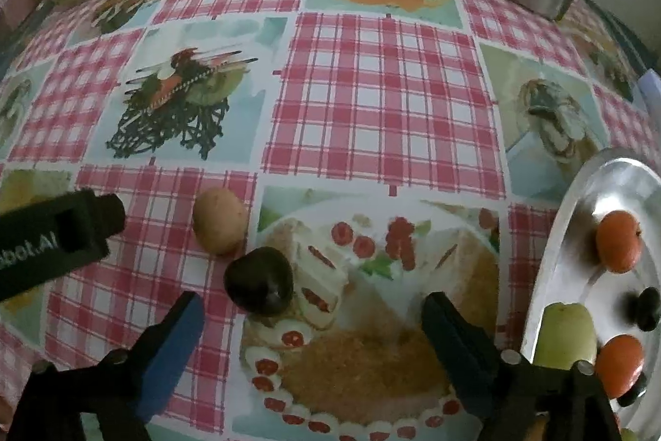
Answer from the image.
> Camera-to-brown kiwi at x=220, y=228 range (centimeters)? A rough figure will do. Leave out the unit.
11
> narrower than 1 cm, the dark plum at x=259, y=280?
No.
